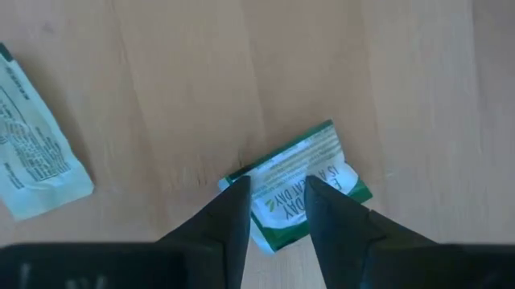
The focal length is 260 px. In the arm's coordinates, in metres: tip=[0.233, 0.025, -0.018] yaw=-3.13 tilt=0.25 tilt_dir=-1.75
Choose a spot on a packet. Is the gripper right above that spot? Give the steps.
Packet: at (302, 164)
Going straight down, the gripper lands at: (283, 188)
Gap right in the picture: about 0.006 m
Gap up in the picture: about 0.011 m
Picture right, in the arm's axes = (cos(yaw), sin(yaw)) = (cos(-3.13), sin(-3.13)) = (-1.000, -0.012)
Picture up, in the arm's axes = (-sin(yaw), cos(yaw)) = (0.012, -1.000)
Move = gap right * picture right + gap up * picture up = 0.006 * (-1.000, -0.012) + 0.011 * (0.012, -1.000) = (-0.006, -0.011) m
Target = tip + move = (0.233, 0.025) + (-0.006, -0.011) = (0.227, 0.014) m
Length of the move = sqrt((-0.006)^2 + (-0.011)^2) = 0.013 m
Lined up (within 0.02 m)? 0.013 < 0.02, so yes
